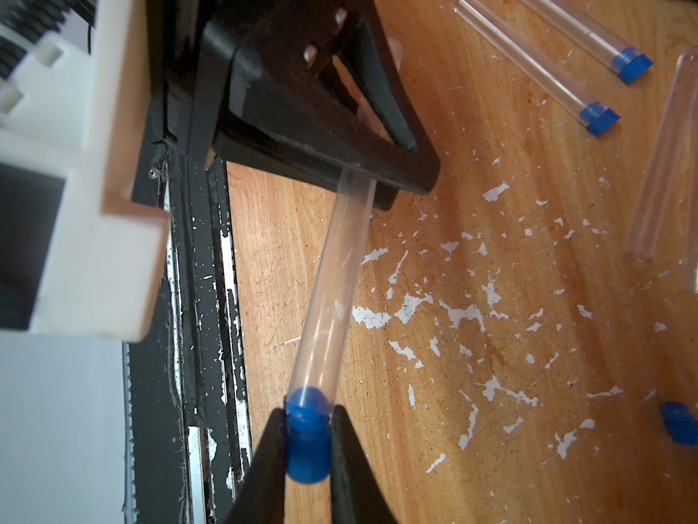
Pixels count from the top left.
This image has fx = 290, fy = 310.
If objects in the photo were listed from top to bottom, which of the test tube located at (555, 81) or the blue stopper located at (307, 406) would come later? the blue stopper
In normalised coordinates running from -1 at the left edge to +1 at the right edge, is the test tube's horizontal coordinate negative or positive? positive
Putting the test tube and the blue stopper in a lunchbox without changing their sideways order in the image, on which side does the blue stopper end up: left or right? left
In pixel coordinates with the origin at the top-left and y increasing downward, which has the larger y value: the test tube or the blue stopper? the blue stopper
